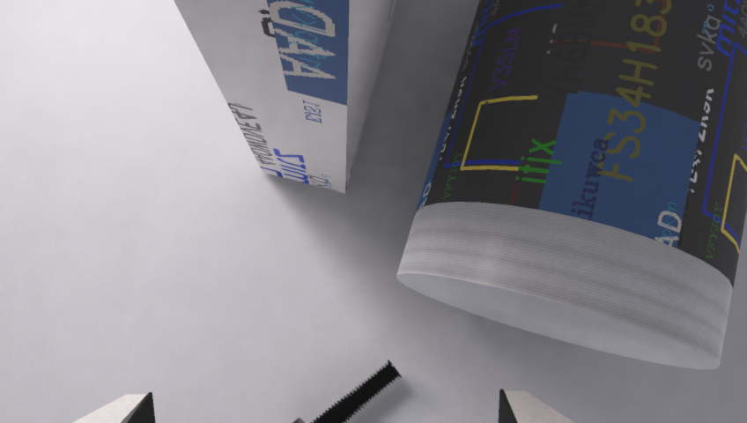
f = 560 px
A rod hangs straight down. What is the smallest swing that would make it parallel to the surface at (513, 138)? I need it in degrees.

49

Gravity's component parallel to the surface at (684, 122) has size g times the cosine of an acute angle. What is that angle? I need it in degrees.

81

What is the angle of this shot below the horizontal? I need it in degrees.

78

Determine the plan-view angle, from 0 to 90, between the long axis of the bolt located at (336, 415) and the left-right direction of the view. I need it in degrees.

38

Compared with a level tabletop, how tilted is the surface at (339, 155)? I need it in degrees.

90

